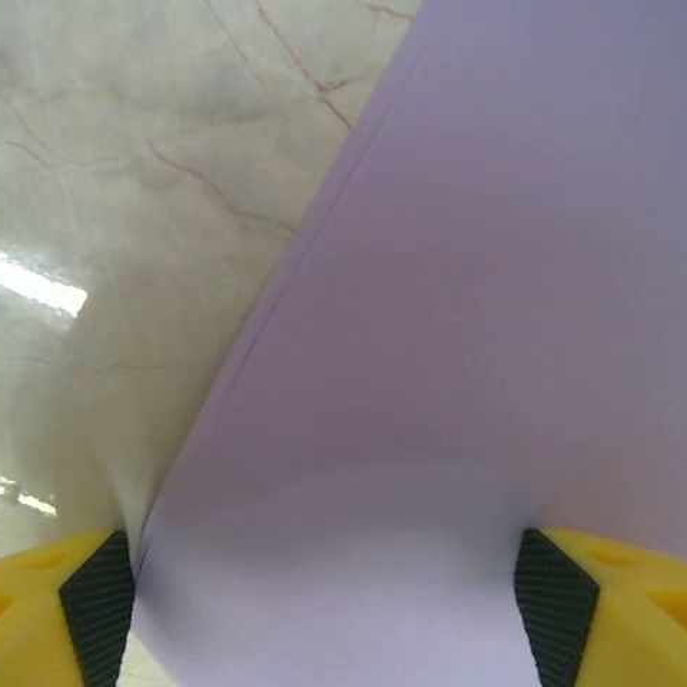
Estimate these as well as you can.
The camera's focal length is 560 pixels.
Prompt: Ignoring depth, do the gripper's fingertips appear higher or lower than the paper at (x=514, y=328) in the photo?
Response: lower

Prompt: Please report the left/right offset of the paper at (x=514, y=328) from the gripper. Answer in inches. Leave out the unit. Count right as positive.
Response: 1.0

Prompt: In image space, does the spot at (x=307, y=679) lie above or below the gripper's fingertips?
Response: below

